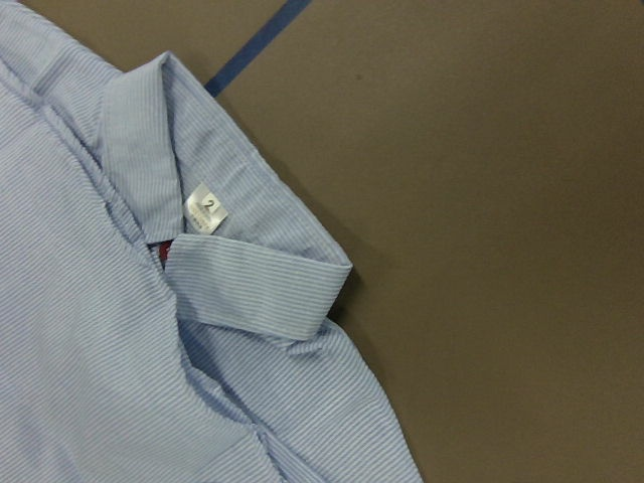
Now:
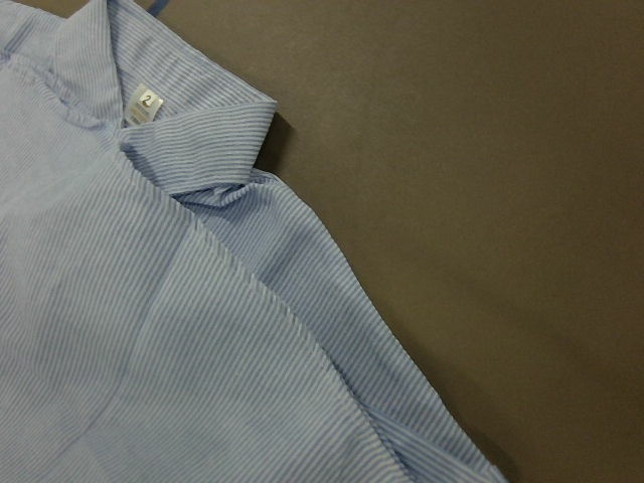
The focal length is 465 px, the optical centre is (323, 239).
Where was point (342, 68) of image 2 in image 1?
[422, 232]
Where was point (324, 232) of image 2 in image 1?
[383, 399]
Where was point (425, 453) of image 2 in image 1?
out of view
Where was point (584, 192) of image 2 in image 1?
[627, 429]
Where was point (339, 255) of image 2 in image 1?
[394, 422]
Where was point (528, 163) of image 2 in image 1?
[585, 388]
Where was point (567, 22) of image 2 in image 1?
out of view
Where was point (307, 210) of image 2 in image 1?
[369, 377]
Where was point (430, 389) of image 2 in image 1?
out of view
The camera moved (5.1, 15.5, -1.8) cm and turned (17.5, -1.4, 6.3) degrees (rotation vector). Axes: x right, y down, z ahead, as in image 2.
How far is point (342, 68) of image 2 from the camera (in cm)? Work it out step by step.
Same point in image 1: (422, 232)
Lens distortion: small
With the camera's turn undone = (422, 232) rotated by (-17.5, 1.4, -6.3) degrees = (445, 366)
Parallax in y = 366 - 68 = 298 px
Pixels from centre = 366 - 239 = 127 px
Depth = (focal length · move down - pixels from centre · move ahead) / parallax = (465 · 15.5 - 127 · (-1.8)) / 298 = (7207.5 - (-228.6)) / 298 = 7436.1 / 298 = 25.0 cm
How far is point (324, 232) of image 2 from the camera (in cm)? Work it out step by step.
Same point in image 1: (383, 399)
Lens distortion: small
With the camera's turn undone = (383, 399) rotated by (-17.5, 1.4, -6.3) degrees = (435, 573)
Parallax in y = 573 - 232 = 341 px
Pixels from centre = 573 - 239 = 334 px
Depth = (focal length · move down - pixels from centre · move ahead) / parallax = (465 · 15.5 - 334 · (-1.8)) / 341 = (7207.5 - (-601.2)) / 341 = 7808.7 / 341 = 22.9 cm
